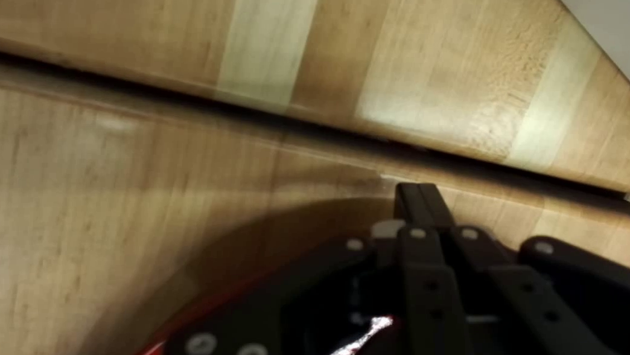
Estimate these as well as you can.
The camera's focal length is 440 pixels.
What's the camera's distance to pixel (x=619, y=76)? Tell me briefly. 19.6 centimeters from the camera.
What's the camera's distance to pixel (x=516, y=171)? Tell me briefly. 22.3 centimeters from the camera.
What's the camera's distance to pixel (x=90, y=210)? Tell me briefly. 15.9 centimeters from the camera.
